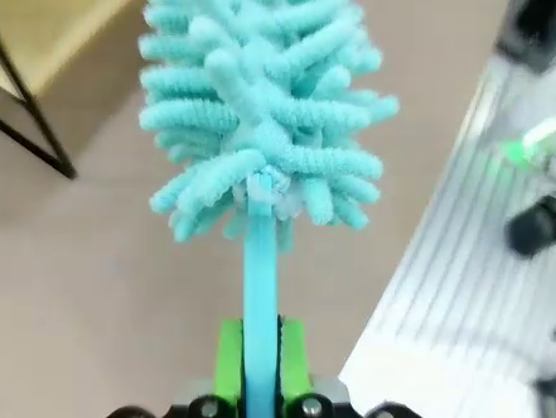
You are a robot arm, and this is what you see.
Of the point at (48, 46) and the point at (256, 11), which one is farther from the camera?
the point at (48, 46)
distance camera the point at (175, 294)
approximately 48.4 centimetres
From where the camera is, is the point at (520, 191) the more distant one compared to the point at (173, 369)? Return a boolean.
true
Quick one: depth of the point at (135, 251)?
approximately 49.4 centimetres
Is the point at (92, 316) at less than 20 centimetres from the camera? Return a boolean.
false
